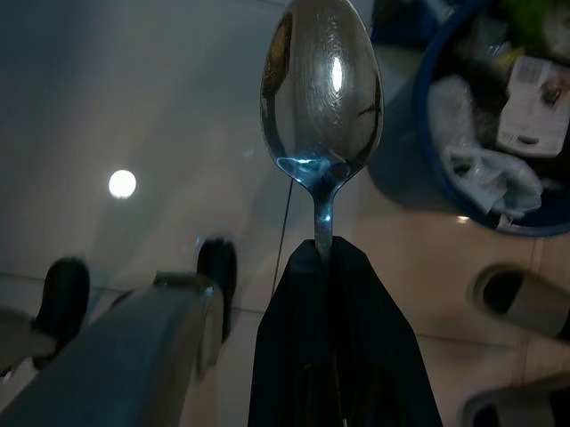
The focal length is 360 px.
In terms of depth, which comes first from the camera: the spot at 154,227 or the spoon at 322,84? spoon at 322,84
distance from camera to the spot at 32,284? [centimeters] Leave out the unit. 62.6
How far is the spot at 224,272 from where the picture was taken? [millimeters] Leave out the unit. 639
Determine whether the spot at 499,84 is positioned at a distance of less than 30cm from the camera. no
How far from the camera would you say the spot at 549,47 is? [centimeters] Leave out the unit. 42.6
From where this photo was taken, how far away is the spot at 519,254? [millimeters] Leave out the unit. 725
